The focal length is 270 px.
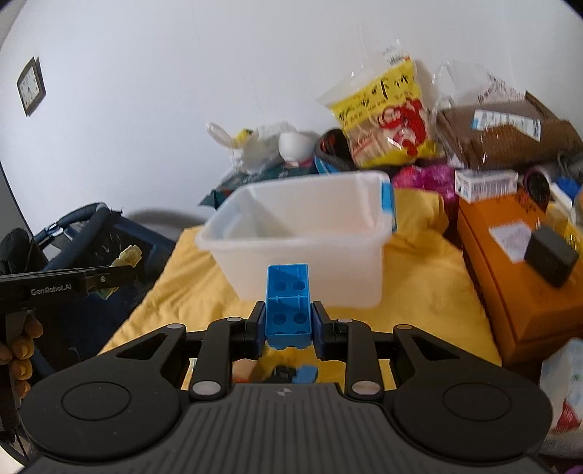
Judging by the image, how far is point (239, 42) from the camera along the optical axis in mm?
601

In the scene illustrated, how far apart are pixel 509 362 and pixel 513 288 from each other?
0.293 ft

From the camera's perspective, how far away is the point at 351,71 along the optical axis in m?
0.592

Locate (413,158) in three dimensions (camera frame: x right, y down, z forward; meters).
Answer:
(0.259, -0.179, 0.506)

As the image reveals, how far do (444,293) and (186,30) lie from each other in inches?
36.59

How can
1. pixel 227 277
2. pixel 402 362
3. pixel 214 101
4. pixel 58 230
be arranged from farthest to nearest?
1. pixel 58 230
2. pixel 214 101
3. pixel 227 277
4. pixel 402 362

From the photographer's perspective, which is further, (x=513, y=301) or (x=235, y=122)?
(x=235, y=122)

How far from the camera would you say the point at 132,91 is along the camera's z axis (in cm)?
74.0

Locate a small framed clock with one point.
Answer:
(31, 87)

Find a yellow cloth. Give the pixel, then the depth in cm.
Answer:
(419,277), 38.1 cm

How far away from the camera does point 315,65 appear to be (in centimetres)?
60.5

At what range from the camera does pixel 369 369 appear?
0.064 meters

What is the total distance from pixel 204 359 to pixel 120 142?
3.692ft

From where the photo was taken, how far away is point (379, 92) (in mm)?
533

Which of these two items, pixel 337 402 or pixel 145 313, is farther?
pixel 145 313

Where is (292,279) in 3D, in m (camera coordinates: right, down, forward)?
(0.001, 0.018, 0.137)

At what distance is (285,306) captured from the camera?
12.6 centimetres

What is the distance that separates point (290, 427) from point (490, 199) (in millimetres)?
462

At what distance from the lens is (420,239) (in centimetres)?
40.2
